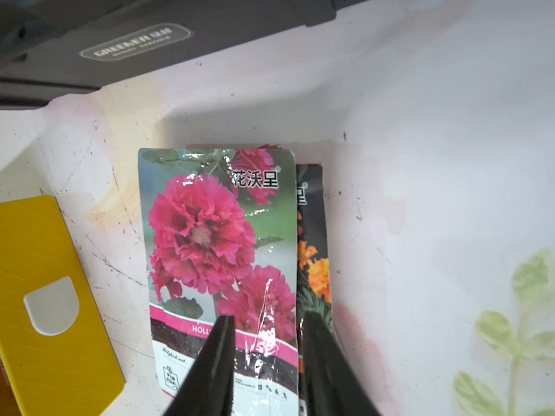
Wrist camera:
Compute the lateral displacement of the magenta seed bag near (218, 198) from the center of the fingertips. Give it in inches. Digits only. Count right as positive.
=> -1.1
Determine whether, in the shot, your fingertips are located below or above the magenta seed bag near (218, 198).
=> below
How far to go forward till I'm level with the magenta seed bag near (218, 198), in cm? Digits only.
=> 7.5
